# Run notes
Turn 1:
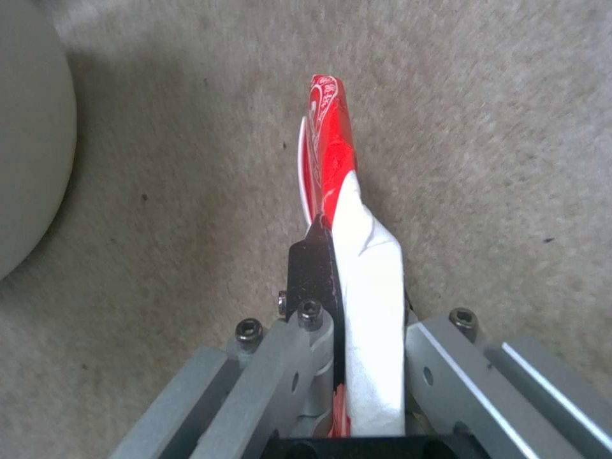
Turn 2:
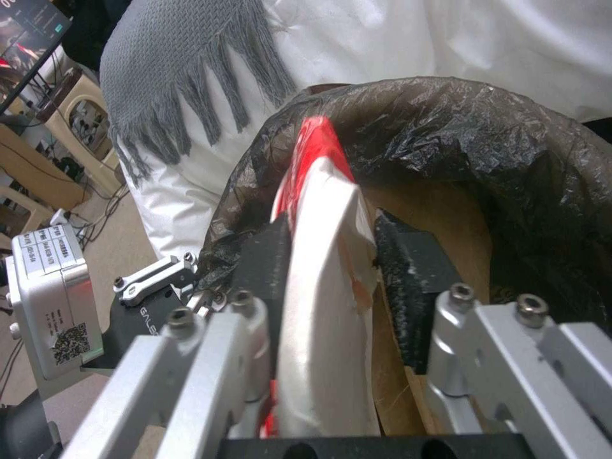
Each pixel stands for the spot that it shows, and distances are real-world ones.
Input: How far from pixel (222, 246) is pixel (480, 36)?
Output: 27.7 centimeters.
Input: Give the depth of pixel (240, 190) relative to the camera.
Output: 22.4 centimeters.
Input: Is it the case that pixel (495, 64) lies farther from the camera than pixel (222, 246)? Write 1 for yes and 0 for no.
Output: 1
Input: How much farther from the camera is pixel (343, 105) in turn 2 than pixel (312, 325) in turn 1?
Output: 10.7 centimeters.
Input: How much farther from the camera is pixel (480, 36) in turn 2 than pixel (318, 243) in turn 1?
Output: 17.5 centimeters.
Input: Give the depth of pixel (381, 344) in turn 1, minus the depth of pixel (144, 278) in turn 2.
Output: -16.1 centimeters.
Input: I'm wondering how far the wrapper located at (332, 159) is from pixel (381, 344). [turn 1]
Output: 6.0 centimeters.
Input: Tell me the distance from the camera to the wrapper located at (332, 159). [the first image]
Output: 12.6 centimeters.
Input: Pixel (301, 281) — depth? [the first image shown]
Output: 10.5 centimeters.
